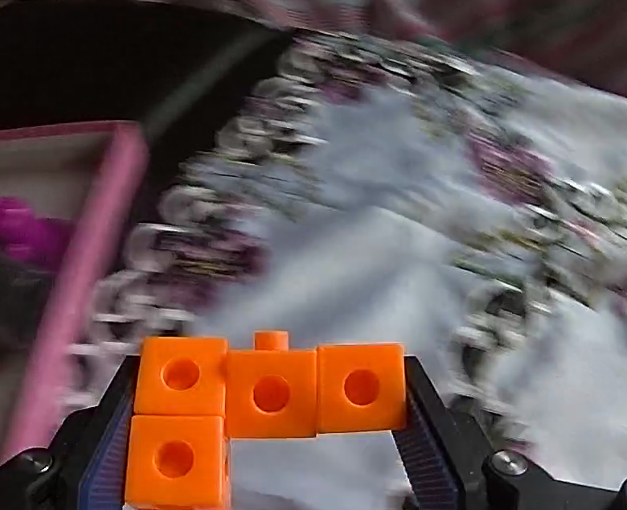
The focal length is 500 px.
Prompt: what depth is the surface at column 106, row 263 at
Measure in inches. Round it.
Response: 10 inches

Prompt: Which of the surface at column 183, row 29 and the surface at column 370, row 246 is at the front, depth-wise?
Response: the surface at column 370, row 246

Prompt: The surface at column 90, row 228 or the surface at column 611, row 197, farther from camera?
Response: the surface at column 611, row 197

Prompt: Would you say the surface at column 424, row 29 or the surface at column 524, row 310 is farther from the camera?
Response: the surface at column 424, row 29

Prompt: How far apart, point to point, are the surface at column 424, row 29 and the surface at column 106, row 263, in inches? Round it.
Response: 17 inches

